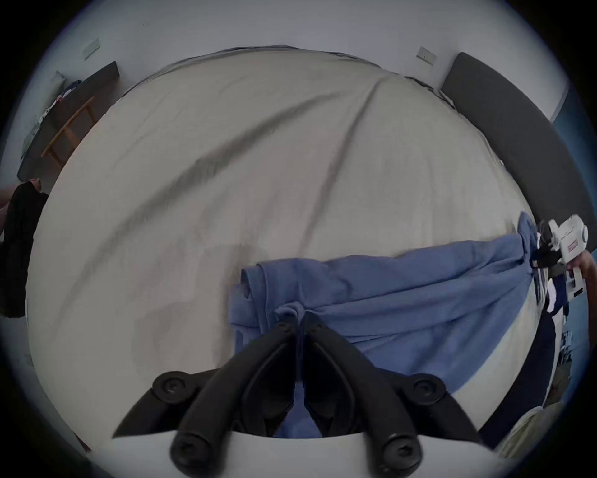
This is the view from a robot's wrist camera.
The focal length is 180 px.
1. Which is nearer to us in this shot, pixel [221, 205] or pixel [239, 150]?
Pixel [221, 205].
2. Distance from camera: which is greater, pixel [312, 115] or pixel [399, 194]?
Pixel [312, 115].
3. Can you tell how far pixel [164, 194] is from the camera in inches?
5.6 inches.
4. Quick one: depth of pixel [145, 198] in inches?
5.4 inches.
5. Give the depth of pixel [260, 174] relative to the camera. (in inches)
6.3 inches.
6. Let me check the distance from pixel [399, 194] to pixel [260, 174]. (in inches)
6.0 inches.
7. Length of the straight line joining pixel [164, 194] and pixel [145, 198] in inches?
1.1 inches.
